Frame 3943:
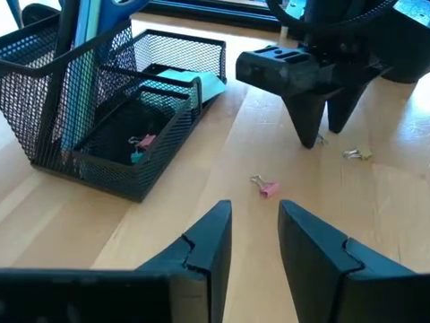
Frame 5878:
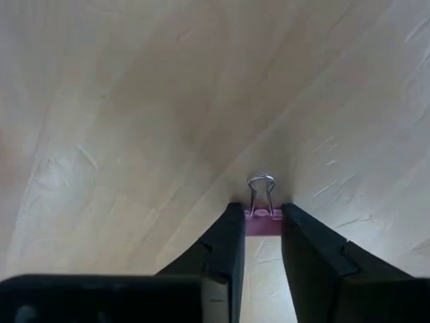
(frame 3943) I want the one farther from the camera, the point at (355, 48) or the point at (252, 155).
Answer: the point at (252, 155)
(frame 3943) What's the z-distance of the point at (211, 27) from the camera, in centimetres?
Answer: 50.0 centimetres
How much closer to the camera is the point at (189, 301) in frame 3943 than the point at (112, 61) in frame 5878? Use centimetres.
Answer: 3.1 centimetres
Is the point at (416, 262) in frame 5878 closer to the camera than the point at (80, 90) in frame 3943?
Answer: yes
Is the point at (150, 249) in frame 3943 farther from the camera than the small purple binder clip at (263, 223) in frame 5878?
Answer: yes
